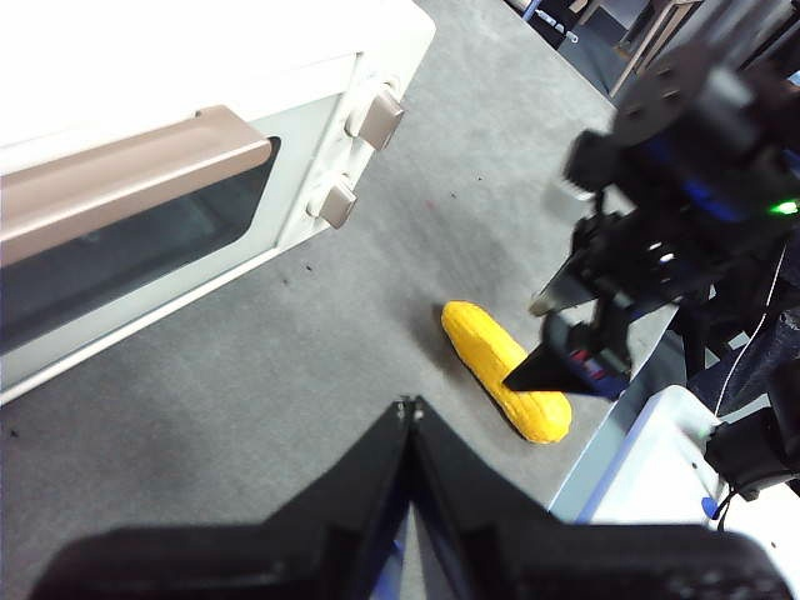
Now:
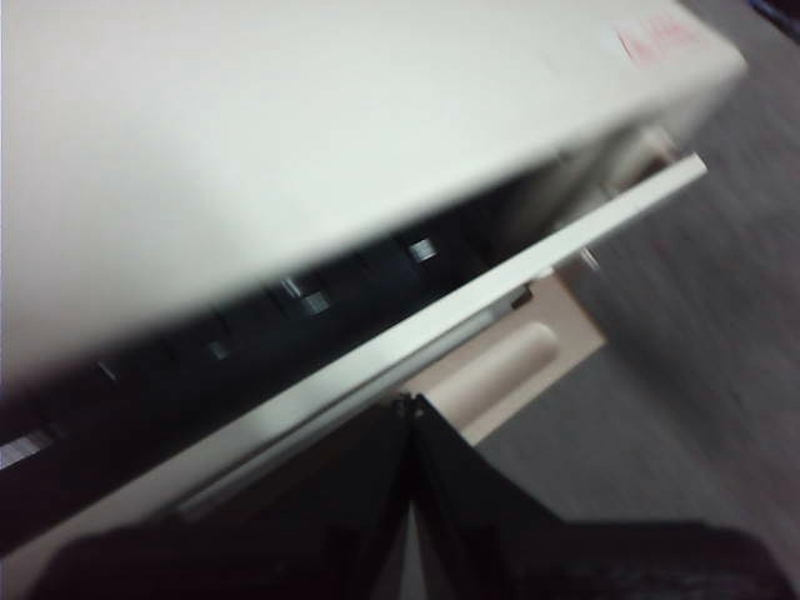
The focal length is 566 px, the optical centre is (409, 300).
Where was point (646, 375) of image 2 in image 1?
[406, 322]
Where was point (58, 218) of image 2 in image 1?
out of view
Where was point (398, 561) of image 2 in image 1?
on the gripper
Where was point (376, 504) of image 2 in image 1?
on the gripper
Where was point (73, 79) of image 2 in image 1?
out of view
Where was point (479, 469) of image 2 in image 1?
on the gripper
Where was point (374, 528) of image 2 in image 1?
on the gripper
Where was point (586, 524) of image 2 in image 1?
on the gripper
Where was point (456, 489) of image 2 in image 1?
on the gripper
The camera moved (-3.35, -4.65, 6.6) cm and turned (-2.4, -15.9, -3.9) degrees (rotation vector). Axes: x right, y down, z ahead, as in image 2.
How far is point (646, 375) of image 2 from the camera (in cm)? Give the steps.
In image 1: (406, 322)
Lens distortion: small
Without the rotation = (406, 322) rotated by (2.4, 15.9, 3.9) degrees = (566, 304)
Shift in x = 566 − 646 = -80 px
Pixels from centre = 566 − 409 = 157 px
Depth = (focal length × move right − pixels from centre × move ahead) / shift = (566 × (-3.35) − 157 × 6.6) / (-80) = (-1896.1 − 1036.2) / (-80) = -2932.3 / (-80) = 36.7 cm
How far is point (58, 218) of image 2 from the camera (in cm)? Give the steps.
In image 1: out of view, so can't triangulate
Estimated depth ≈ 11.3 cm
